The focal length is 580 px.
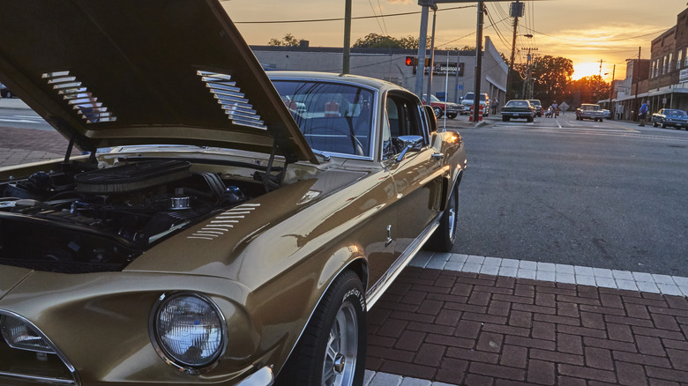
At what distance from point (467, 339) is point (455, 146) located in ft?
7.62

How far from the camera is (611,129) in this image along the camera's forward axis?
1117 inches

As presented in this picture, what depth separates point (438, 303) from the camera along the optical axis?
14.0 ft

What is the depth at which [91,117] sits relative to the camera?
3457mm

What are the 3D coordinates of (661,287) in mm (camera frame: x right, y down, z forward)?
(2590, 772, 4688)

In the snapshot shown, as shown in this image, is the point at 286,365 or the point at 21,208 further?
the point at 21,208

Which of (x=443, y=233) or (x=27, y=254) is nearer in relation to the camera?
(x=27, y=254)

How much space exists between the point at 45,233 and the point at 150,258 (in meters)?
0.74

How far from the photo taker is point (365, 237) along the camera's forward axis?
2863mm

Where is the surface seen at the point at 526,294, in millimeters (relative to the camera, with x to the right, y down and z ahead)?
(1422, 795, 4492)

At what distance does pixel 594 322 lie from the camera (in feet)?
13.0

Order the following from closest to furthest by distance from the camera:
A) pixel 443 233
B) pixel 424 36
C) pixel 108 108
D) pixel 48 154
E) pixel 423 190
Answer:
pixel 108 108
pixel 423 190
pixel 443 233
pixel 48 154
pixel 424 36

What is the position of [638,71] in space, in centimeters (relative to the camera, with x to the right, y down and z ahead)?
(3645, -1503, 7131)

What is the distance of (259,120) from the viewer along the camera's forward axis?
9.72 feet

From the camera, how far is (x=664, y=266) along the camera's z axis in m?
5.27

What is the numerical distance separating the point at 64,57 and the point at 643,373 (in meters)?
3.53

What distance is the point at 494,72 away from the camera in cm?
7325

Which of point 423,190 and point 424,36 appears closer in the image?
point 423,190

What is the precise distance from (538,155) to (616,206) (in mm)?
6429

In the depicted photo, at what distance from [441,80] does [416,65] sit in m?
38.7

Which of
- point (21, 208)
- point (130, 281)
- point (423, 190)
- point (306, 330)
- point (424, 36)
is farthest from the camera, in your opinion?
point (424, 36)

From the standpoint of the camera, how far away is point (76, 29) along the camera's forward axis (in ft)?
8.54

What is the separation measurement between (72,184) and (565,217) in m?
5.84
